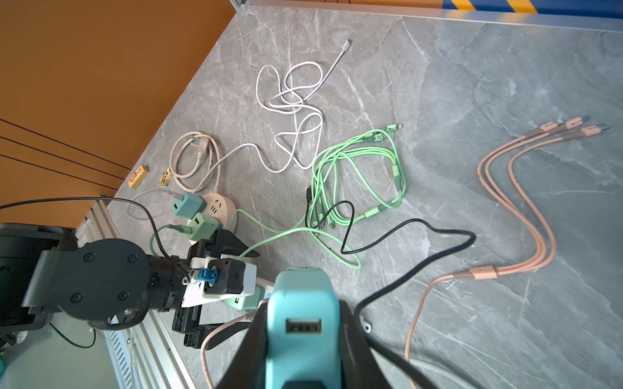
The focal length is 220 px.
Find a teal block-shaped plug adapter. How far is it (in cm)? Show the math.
Location: (191, 204)
Edges: (182, 216), (196, 194)
Span in the image = sqrt((196 - 182)^2 + (216 - 194)^2) = 26 px
Physical span: about 4.5 cm
Distance = focal length * physical span / span in the image = 220 * 4.5 / 26 = 38.1 cm
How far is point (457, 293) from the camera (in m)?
0.253
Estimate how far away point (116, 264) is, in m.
0.185
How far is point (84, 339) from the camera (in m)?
0.496
